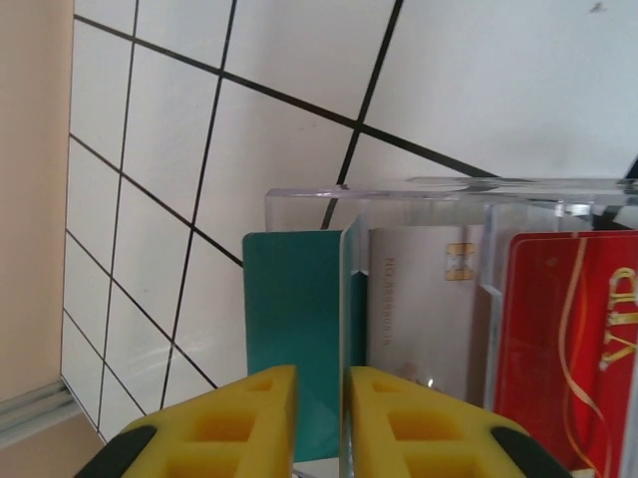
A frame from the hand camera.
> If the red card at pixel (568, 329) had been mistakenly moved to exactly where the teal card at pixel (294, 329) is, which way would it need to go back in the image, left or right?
right
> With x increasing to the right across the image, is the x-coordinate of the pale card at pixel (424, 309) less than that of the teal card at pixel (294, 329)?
no
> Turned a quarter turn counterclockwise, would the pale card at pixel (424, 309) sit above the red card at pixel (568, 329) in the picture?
no
